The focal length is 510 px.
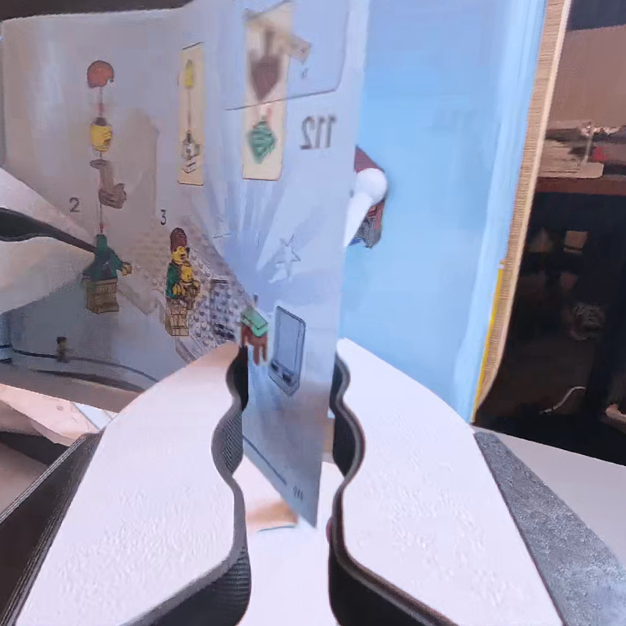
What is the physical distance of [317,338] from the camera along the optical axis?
0.108 m

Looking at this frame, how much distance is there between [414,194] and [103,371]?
13.5cm

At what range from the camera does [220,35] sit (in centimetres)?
13.1

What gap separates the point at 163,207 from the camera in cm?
18.1

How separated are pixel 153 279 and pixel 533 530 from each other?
5.98 inches

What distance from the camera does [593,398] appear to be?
1.285 meters

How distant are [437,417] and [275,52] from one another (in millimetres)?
81

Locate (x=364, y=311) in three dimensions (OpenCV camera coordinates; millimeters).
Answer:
(16, 1, 168)

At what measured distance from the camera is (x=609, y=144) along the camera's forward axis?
1.399 metres

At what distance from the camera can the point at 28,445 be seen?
421 millimetres

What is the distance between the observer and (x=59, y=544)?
0.068 meters

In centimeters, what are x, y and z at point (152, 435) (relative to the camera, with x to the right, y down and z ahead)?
(-3.0, 2.3, 9.1)

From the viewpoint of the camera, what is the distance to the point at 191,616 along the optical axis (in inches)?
2.46

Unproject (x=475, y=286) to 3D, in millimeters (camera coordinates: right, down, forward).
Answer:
(48, -6, 156)

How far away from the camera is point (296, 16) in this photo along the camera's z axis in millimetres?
105
